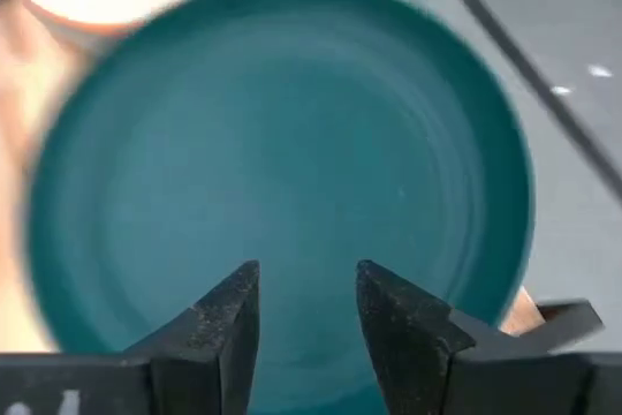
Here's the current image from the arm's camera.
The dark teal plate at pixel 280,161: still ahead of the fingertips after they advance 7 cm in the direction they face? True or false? True.
